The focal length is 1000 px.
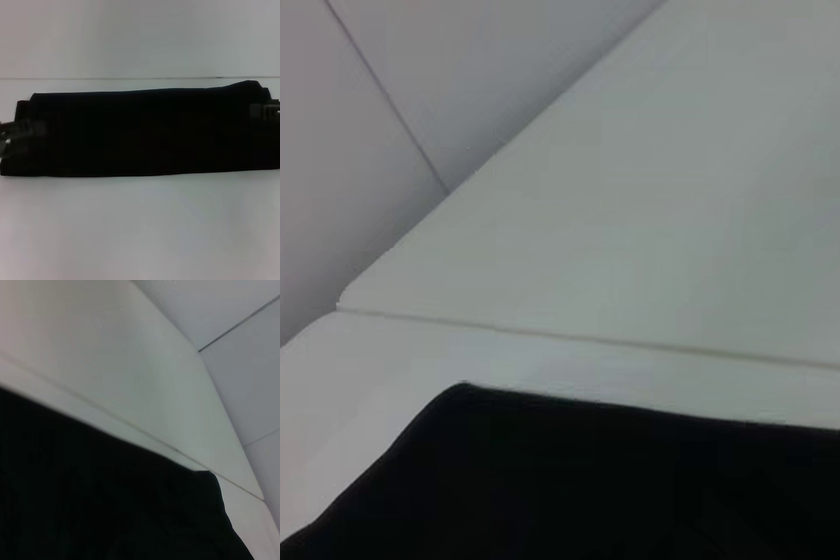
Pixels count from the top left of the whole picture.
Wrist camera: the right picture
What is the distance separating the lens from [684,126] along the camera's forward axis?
0.818 m

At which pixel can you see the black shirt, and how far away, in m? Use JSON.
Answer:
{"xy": [700, 542], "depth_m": 0.425}

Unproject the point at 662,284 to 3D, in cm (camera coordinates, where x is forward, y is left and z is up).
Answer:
(62.4, -6.4, -0.3)

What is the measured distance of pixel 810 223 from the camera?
59.6cm

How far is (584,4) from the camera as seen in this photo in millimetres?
1088

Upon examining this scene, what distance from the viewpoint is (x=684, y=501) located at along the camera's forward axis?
45.1 cm

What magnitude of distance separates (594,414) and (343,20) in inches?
21.35

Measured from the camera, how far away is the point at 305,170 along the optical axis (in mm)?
925

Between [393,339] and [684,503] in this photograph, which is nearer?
[684,503]

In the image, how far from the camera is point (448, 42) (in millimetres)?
999

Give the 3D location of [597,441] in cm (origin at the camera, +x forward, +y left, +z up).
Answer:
(51.8, -2.0, -8.4)

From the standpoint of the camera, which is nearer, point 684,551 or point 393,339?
point 684,551

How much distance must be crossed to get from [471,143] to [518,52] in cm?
11.1

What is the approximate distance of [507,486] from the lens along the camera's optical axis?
20.70 inches

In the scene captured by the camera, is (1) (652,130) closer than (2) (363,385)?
No

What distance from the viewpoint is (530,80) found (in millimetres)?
1063

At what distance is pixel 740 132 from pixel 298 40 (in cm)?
41.0
